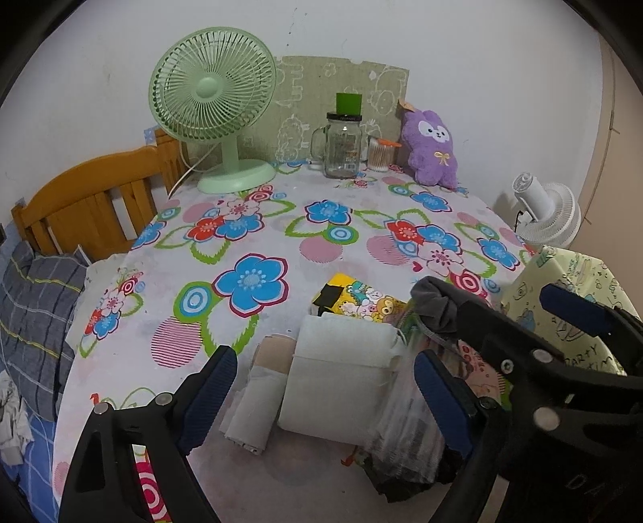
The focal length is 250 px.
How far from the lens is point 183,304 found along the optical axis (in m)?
0.23

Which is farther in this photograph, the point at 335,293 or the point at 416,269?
the point at 416,269

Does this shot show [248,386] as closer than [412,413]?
No

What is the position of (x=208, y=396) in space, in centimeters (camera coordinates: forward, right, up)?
(8.0, -4.4, -4.4)

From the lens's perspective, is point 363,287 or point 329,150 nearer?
point 363,287

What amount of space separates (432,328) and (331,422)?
9.3 cm

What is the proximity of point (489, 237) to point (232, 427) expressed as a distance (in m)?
0.45

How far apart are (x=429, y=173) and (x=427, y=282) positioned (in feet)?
1.45

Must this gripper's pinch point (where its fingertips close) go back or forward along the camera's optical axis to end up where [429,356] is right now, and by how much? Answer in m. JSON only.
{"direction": "back", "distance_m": 0.033}

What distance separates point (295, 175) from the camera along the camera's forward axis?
0.50 metres

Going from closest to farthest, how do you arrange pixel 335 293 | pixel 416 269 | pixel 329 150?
pixel 335 293
pixel 416 269
pixel 329 150

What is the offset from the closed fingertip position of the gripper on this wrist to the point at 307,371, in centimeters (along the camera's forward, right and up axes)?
(2.4, -1.1, -2.4)

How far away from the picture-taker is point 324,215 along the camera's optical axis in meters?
0.37

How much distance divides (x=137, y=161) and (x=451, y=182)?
79.1 centimetres

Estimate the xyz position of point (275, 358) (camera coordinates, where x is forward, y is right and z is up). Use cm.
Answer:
(17.8, -3.7, -5.8)

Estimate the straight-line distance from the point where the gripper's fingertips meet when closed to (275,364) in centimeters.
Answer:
6.3

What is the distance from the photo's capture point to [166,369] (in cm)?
17.5

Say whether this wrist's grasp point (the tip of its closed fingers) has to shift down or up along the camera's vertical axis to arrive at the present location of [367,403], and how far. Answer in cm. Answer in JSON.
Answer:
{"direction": "down", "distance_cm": 4.1}

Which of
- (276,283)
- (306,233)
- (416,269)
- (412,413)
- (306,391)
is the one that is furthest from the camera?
(306,233)

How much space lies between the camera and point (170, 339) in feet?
0.65

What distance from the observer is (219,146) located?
50.9 cm

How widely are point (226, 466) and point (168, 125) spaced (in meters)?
0.47

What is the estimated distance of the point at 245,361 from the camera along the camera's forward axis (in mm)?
191

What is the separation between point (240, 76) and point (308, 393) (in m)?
0.41

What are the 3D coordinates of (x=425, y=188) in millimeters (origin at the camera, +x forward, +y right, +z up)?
(490, 225, 204)

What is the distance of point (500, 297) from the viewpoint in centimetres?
25.3

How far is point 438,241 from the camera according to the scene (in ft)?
1.09
